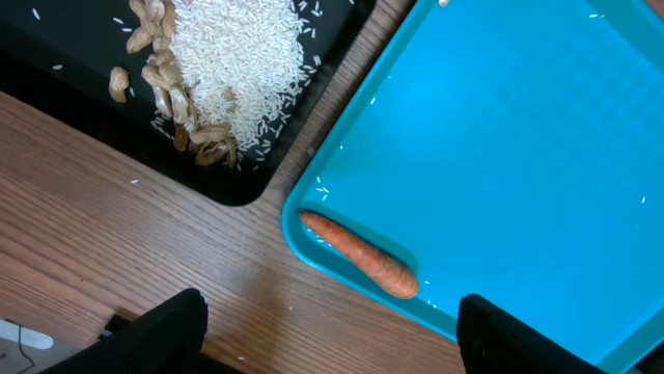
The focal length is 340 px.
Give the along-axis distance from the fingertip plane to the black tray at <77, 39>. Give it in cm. around 18.6 cm
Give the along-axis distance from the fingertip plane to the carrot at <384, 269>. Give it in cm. around 15.9 cm
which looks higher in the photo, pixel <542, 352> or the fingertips the fingertips
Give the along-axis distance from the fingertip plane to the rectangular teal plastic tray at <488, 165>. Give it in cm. around 19.4 cm
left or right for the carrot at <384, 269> right
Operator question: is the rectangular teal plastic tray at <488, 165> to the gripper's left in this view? no
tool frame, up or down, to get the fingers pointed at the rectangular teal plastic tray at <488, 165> down
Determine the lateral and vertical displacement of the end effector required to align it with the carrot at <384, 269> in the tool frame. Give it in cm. right 4.4 cm, then down 11.8 cm
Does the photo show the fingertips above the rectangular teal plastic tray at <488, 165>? no
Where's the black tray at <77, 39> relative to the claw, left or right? left
